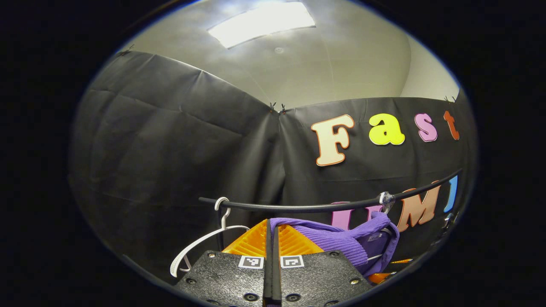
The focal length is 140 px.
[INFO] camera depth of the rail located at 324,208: 8.6 inches
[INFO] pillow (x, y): no pillow visible
